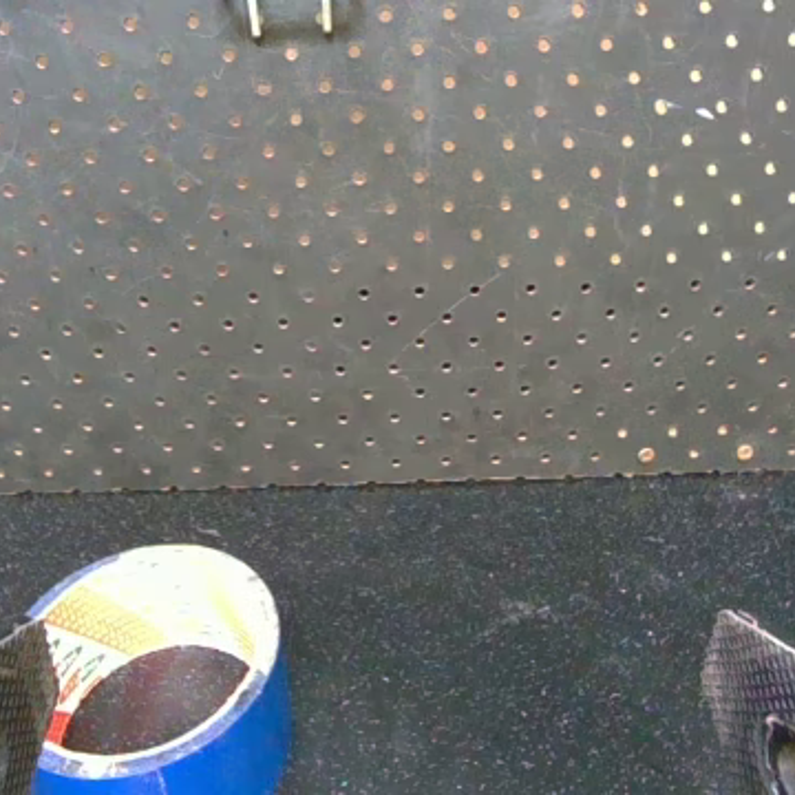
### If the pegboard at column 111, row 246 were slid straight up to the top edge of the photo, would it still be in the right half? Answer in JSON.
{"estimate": "no"}

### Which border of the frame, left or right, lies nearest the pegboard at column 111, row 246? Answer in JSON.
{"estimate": "left"}

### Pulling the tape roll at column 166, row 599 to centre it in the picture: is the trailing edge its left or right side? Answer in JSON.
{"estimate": "left"}

